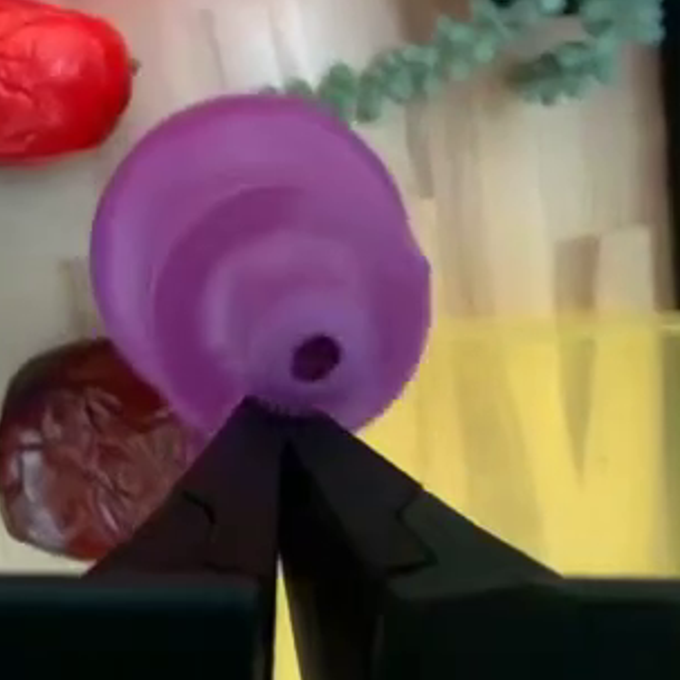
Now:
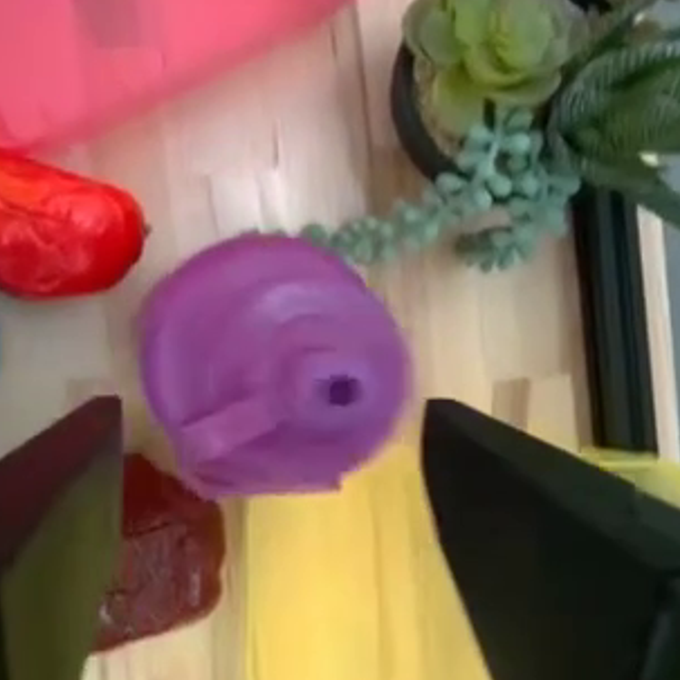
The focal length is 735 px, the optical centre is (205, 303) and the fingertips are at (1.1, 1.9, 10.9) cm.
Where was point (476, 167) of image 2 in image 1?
out of view
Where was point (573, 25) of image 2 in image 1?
out of view
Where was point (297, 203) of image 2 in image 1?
[317, 33]
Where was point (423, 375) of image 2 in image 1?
[472, 240]
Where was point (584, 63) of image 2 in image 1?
out of view
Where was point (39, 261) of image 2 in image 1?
[6, 115]
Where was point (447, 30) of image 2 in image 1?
out of view
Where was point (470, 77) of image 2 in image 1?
out of view
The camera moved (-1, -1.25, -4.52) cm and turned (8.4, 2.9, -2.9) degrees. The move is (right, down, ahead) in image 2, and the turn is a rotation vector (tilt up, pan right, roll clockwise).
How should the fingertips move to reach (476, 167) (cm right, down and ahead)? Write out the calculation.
Same point in image 1: out of view, so can't triangulate
Estimated depth ≈ 27.5 cm
Right of the camera = (x - centre x) · depth / focal length = (476 - 205) · 27.5 / 735 = 10.1 cm
Down from the camera = (y - centre y) · depth / focal length = (167 - 303) · 27.5 / 735 = -5.1 cm
From the fingertips = (right, down, depth) - fingertips = (10.1, -5.1, 27.5) - (1.1, 1.9, 10.9) = (9.0, -7.0, 16.6) cm
If I closed now, would that point be between the fingertips? no
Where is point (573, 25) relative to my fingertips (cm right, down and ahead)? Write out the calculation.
Same point in image 1: out of view, so can't triangulate
Estimated depth ≈ 27.7 cm
Right of the camera ≈ 14.0 cm
Down from the camera ≈ -10.6 cm
From the fingertips = (right, down, depth) - fingertips = (14.0, -10.6, 27.7) - (1.1, 1.9, 10.9) = (12.9, -12.5, 16.8) cm
If I closed now, would that point be between the fingertips? no
